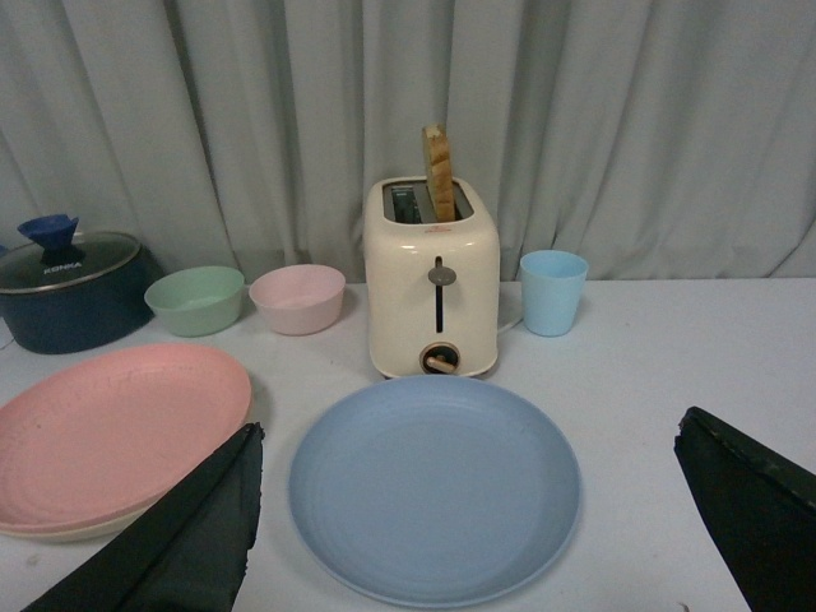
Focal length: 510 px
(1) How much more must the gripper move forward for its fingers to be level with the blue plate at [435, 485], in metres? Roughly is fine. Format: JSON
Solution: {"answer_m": 0.21}
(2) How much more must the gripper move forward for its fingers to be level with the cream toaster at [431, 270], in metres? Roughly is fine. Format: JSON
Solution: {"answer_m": 0.33}
